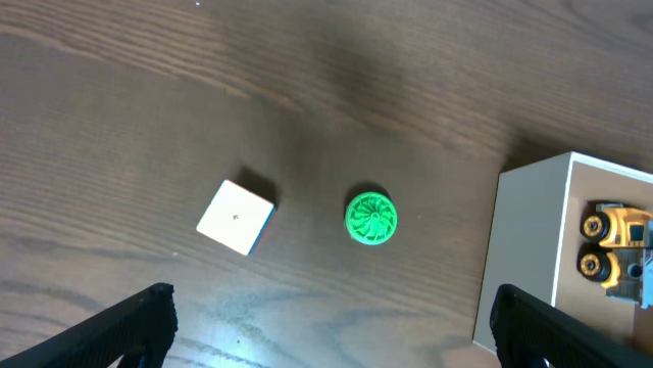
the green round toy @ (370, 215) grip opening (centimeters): 5.2
